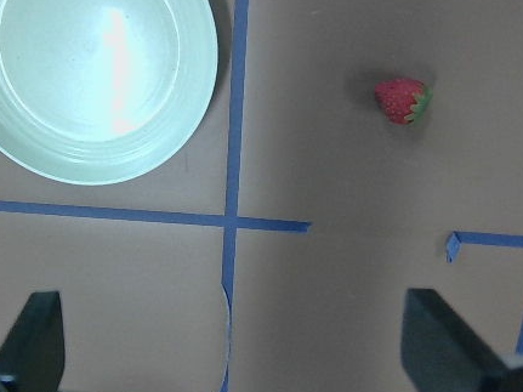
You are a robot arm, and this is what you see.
> In photo terms, if a rope tied to the plate @ (x=81, y=51) is pulled rightwards, does the plate @ (x=81, y=51) move toward the centre or away from the centre?
Toward the centre.
> If I rotate the picture 90 degrees clockwise, is the gripper above or below the strawberry @ (x=403, y=97)?
Above.
> Going by the picture, should the plate @ (x=81, y=51) be shifted left or right to make it more off-centre?
Left.
